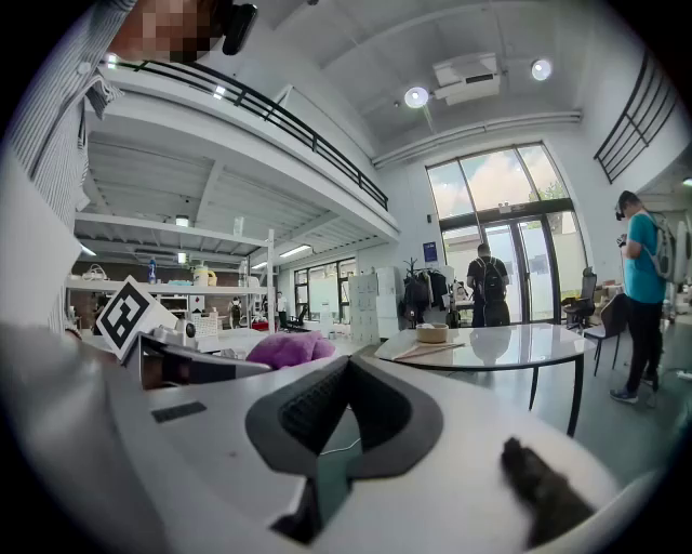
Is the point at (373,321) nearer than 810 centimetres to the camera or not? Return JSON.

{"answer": true}

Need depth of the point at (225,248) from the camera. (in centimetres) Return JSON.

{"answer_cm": 160.1}

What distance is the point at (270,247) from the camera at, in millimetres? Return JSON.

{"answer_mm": 1446}

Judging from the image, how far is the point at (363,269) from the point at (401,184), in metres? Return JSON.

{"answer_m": 2.732}

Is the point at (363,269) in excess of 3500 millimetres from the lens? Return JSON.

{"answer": true}

